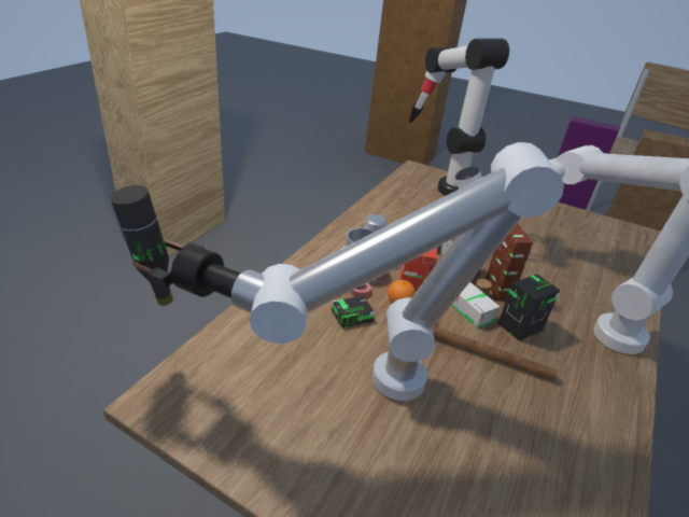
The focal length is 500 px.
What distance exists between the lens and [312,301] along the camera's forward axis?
716 mm

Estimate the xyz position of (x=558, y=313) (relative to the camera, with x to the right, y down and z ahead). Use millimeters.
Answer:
(517, 135, 1257)

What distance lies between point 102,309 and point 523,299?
5.389 ft

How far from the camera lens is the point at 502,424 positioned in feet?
3.162

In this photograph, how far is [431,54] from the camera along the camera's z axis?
1.824 m

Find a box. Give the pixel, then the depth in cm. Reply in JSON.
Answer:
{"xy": [352, 311], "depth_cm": 114.1}

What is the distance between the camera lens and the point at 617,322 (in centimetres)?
116.0

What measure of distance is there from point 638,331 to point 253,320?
2.961 ft

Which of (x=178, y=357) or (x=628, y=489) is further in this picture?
(x=178, y=357)

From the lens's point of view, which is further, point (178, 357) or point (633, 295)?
point (633, 295)

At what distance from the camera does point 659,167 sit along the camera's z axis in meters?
1.043

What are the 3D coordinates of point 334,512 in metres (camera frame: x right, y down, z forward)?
(-0.017, 0.400, 0.788)

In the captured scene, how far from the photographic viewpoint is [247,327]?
1107 mm

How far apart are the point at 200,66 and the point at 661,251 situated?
1.819 meters

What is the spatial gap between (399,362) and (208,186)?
5.709 feet

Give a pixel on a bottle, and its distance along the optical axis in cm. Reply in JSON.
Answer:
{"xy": [142, 234], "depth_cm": 79.5}

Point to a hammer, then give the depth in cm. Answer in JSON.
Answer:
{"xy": [495, 353], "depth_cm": 108.9}

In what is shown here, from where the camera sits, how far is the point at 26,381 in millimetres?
1662

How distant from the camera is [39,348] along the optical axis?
1790 millimetres

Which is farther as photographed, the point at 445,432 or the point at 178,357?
the point at 178,357
